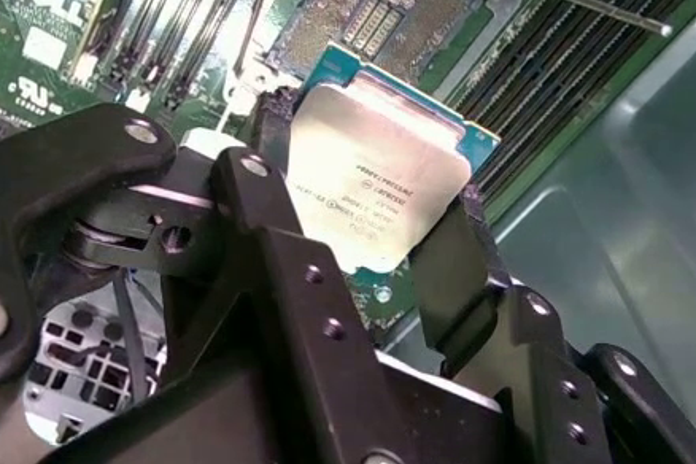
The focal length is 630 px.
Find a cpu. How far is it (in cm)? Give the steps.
Position in the image: (386, 161)
Endpoints: (291, 125), (441, 215)
Size in the image = sqrt((441 - 291)^2 + (215 - 125)^2) = 175 px
Physical size ≈ 4.2 cm
Distance from the camera = focal length * physical size / size in the image = 630 * 4.2 / 175 = 15.1 cm
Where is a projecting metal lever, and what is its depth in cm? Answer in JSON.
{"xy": [590, 2], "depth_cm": 16.5}
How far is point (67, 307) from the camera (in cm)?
31.5
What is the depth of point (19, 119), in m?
0.241
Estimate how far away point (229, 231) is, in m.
0.099
